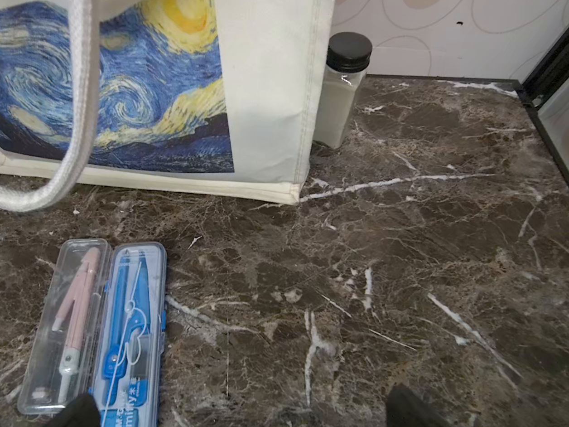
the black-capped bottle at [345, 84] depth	0.315 metres
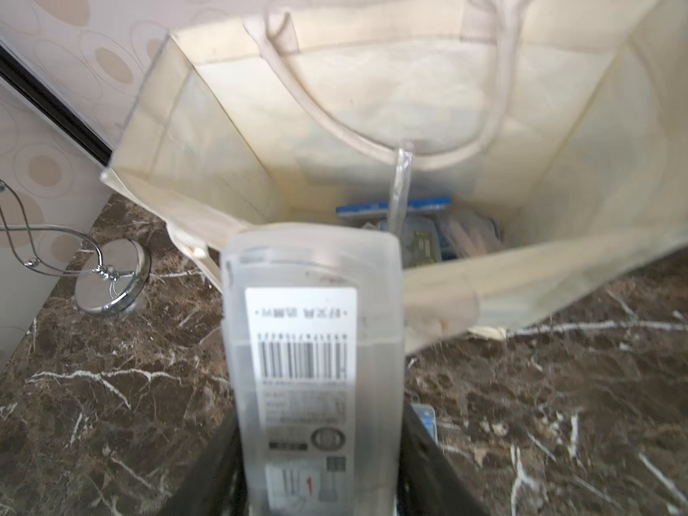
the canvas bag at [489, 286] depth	0.143 metres
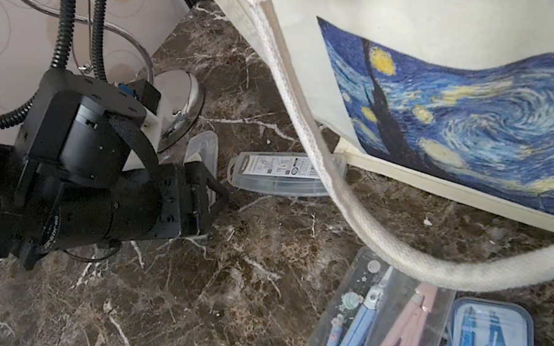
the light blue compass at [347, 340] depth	0.320 metres
